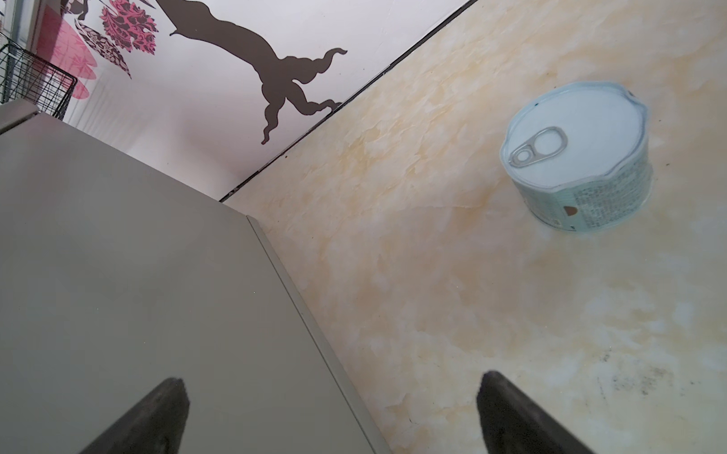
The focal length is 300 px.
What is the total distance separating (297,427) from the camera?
21.2 centimetres

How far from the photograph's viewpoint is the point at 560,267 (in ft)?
0.767

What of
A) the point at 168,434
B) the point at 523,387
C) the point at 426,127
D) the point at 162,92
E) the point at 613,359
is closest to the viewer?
the point at 168,434

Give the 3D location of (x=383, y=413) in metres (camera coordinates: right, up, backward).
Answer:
(0.015, -0.152, -0.272)

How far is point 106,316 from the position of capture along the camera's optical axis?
174mm

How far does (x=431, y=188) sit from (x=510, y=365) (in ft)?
0.557

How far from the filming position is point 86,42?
0.441 metres

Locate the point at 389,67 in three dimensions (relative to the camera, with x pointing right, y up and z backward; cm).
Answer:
(4.0, 24.7, -50.0)

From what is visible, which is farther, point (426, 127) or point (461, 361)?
point (426, 127)

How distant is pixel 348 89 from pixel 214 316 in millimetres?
432

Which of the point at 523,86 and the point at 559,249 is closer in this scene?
the point at 559,249

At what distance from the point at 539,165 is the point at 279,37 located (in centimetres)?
44.0

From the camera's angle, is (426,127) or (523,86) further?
(426,127)

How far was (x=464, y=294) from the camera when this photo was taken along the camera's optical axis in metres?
0.268

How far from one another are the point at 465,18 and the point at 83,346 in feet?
1.608

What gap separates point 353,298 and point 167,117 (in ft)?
1.733

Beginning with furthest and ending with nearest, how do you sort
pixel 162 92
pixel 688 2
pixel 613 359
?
pixel 162 92
pixel 688 2
pixel 613 359

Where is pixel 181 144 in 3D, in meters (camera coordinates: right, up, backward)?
(-0.403, 0.171, -0.619)

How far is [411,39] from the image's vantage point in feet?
1.563

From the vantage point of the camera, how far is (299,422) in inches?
8.53

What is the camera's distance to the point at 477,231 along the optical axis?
282 mm

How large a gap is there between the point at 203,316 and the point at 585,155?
0.288 m

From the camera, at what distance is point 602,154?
18.8 cm
